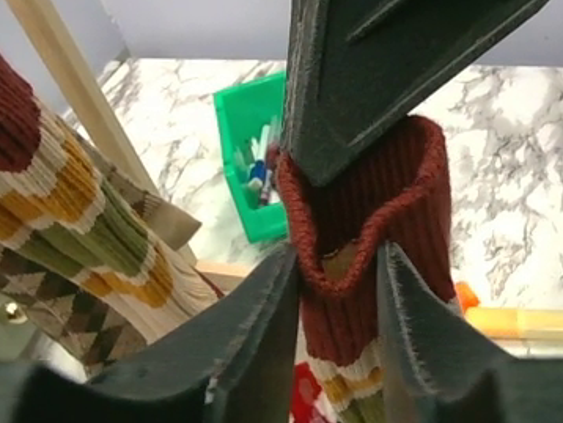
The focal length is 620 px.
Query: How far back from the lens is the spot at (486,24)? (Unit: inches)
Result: approx. 6.1in
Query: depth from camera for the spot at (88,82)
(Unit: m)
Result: approx. 0.441m
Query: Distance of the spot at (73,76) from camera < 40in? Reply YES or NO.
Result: YES
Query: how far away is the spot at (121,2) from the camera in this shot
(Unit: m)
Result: approx. 0.919m
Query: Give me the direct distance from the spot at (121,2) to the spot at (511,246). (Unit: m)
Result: approx. 0.677m
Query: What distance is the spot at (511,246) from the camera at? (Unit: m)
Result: approx. 0.523m
